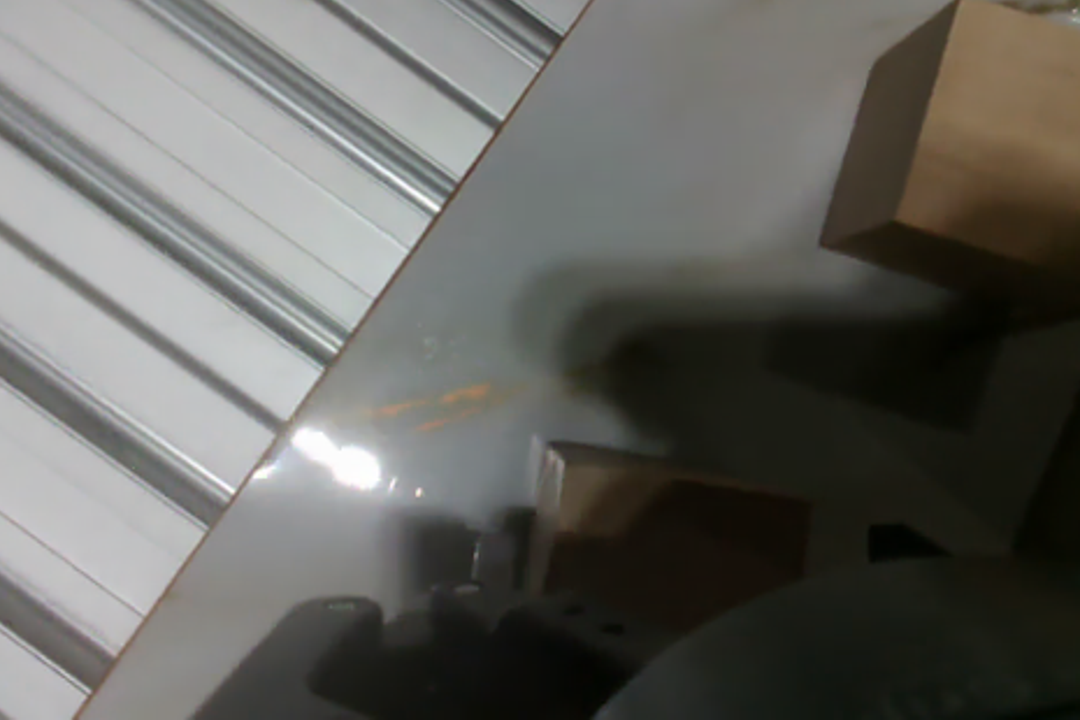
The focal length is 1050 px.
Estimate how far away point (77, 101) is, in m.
0.25
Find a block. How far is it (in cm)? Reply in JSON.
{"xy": [1018, 124], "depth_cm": 21.1}
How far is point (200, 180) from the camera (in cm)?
25.2
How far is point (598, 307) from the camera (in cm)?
25.3
